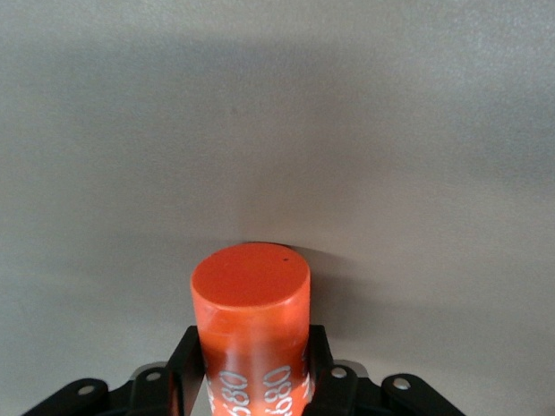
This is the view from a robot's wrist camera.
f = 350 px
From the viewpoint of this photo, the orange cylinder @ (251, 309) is 113 millimeters away.
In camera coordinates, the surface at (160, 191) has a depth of 149 millimeters.
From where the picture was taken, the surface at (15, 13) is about 130 millimeters away.
